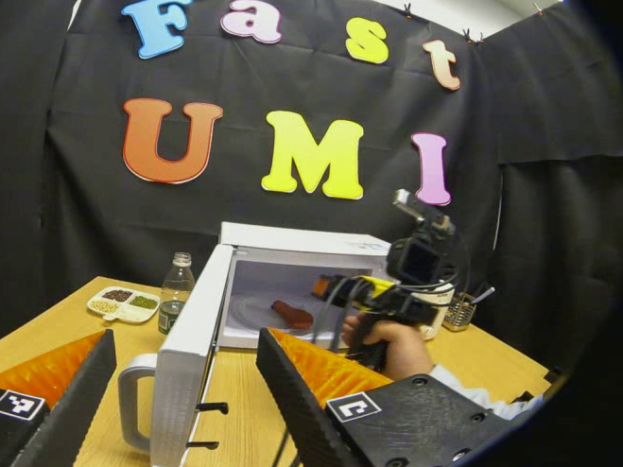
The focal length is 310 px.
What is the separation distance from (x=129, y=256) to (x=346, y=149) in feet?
2.51

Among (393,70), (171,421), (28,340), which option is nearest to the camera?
(171,421)

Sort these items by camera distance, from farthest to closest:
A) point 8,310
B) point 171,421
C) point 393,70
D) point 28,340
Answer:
point 393,70
point 8,310
point 28,340
point 171,421

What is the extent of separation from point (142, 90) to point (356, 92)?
0.71m

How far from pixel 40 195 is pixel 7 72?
429mm

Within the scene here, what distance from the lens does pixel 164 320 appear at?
1.373ft

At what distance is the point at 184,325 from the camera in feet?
0.58

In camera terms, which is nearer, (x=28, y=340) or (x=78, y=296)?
(x=28, y=340)

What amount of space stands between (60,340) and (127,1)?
119.0 centimetres

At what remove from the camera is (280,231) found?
0.65 metres

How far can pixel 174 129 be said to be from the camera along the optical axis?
0.75 m

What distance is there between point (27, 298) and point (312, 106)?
113.7cm

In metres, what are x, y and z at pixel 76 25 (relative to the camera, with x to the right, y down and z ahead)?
(-0.681, -0.781, 0.527)

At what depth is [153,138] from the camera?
728 millimetres

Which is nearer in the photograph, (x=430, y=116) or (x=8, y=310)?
(x=8, y=310)

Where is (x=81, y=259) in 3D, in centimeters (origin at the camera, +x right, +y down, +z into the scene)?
(-65.0, 10.7, 68.9)

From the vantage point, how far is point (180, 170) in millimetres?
771

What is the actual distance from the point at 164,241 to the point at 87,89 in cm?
58.8

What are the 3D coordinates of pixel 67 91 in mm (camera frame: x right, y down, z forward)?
(-680, -483, 575)

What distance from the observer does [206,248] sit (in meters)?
0.82

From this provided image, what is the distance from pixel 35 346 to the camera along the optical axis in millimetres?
300

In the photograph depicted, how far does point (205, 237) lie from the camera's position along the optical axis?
817 millimetres

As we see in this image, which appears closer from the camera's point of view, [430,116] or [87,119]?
[87,119]
